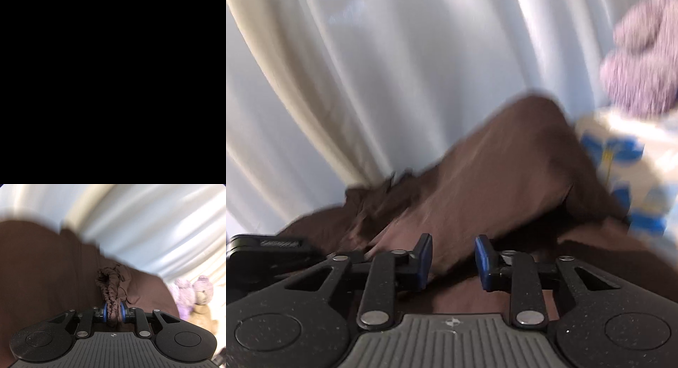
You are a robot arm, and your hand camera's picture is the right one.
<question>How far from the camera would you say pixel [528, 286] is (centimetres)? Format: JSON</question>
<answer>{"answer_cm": 7.0}</answer>
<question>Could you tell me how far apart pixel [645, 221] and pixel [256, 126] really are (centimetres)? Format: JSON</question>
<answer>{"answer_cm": 68.1}</answer>
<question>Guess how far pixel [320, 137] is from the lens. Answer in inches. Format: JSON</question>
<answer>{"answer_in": 17.5}</answer>
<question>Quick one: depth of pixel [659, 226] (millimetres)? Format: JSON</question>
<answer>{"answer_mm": 187}</answer>
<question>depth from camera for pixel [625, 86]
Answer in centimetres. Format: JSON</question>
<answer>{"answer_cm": 29.1}</answer>
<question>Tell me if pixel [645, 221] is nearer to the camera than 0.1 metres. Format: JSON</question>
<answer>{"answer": false}</answer>
